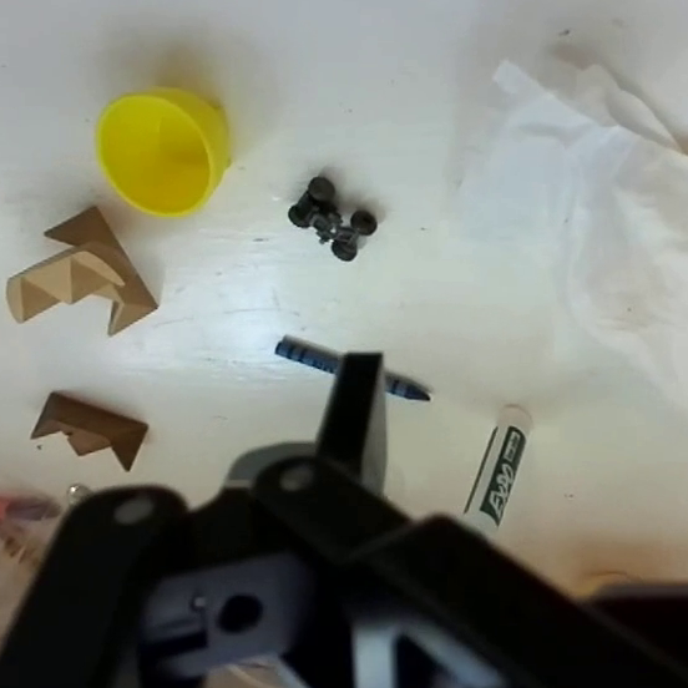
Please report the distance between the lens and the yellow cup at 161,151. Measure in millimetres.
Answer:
429 mm
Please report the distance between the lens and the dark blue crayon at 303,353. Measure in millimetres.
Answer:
496 mm
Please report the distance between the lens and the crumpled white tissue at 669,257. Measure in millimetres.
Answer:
421 mm
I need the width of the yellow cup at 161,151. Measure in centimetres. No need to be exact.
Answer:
6 cm
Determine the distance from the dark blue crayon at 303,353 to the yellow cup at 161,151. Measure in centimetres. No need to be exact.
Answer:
13 cm
